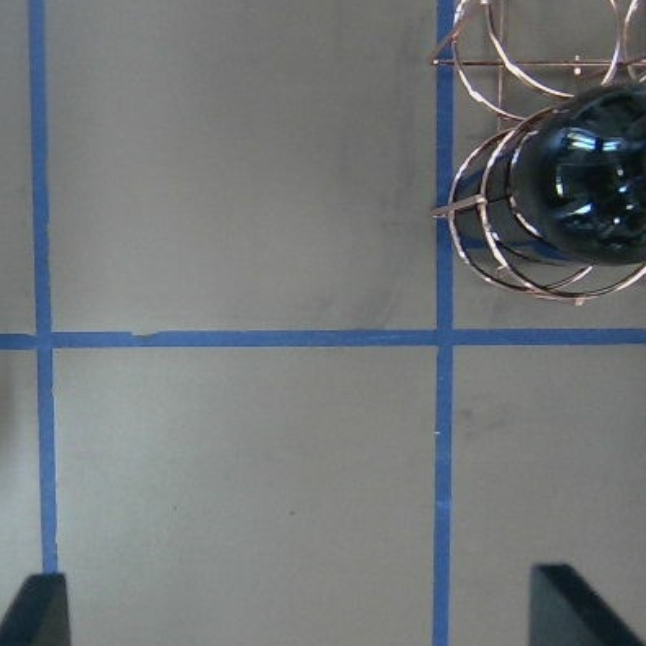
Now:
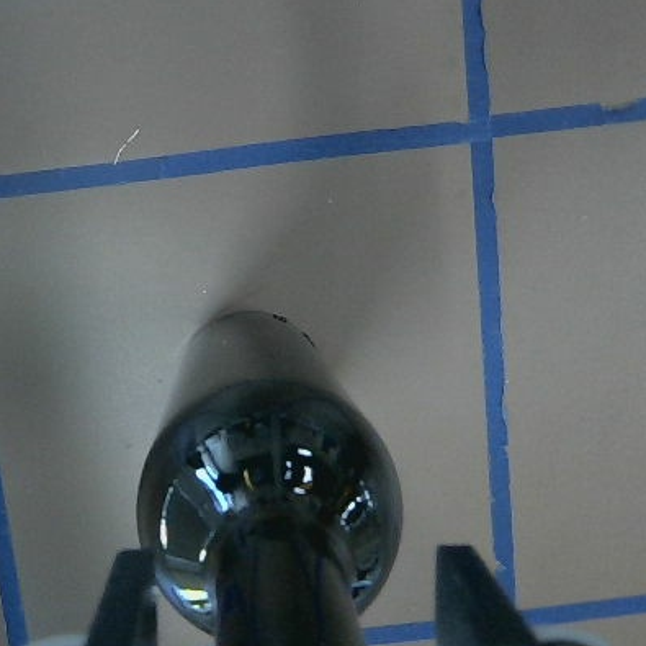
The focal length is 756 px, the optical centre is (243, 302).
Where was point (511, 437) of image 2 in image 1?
[60, 566]
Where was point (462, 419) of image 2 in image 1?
[24, 548]
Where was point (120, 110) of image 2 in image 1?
out of view
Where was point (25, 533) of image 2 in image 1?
out of view
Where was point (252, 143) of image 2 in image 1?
out of view
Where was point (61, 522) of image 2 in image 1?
out of view
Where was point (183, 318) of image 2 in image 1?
out of view
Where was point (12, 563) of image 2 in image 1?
out of view
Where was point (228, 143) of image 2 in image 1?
out of view
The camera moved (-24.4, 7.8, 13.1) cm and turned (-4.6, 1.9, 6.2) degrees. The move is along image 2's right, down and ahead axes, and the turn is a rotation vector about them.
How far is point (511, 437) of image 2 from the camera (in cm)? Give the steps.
Match in image 1: (60, 566)
Lens distortion: small
Corrected for the turn = (60, 566) rotated by (4.6, -1.9, -6.2) degrees = (64, 521)
Disparity in x = 64 − 511 = -447 px
Pixels from centre = 64 − 243 = -179 px
Depth = (focal length × move right − pixels from centre × move ahead) ÷ disparity = (756 × (-24.4) − (-179) × 13.1) ÷ (-447) = (-18446.4 − (-2344.9)) ÷ (-447) = -16101.5 ÷ (-447) = 36.0 cm
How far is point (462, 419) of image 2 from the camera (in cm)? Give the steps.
Match in image 1: (24, 548)
Lens distortion: small
Corrected for the turn = (24, 548) rotated by (4.6, -1.9, -6.2) degrees = (26, 508)
Disparity in x = 26 − 462 = -436 px
Pixels from centre = 26 − 243 = -217 px
Depth = (focal length × move right − pixels from centre × move ahead) ÷ disparity = (756 × (-24.4) − (-217) × 13.1) ÷ (-436) = (-18446.4 − (-2842.7)) ÷ (-436) = -15603.7 ÷ (-436) = 35.8 cm
